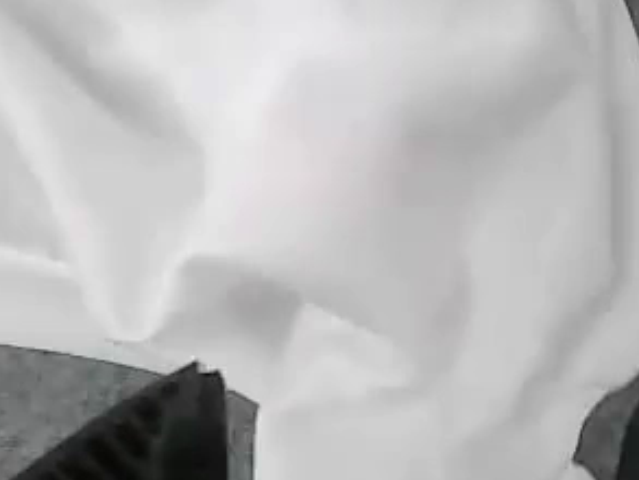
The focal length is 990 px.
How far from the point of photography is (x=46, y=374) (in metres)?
0.201

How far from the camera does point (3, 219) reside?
0.187 m

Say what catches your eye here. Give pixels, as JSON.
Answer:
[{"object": "white shirt", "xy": [169, 81]}]

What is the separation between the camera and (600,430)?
0.216 m

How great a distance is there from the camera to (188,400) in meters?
0.123

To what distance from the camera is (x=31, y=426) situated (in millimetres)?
202

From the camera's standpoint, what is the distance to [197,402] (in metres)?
0.123
